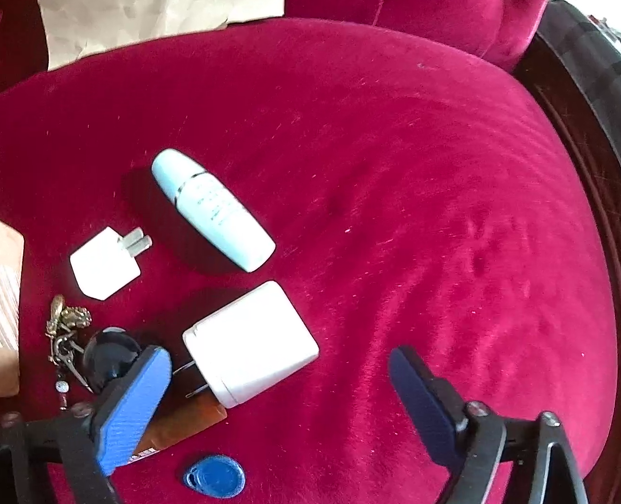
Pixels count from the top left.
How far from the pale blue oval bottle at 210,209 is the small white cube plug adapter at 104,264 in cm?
6 centimeters.
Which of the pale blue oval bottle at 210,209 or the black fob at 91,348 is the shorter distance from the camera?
The black fob.
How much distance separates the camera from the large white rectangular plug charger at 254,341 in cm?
12 centimeters.
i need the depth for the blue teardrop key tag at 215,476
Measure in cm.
11 centimeters.
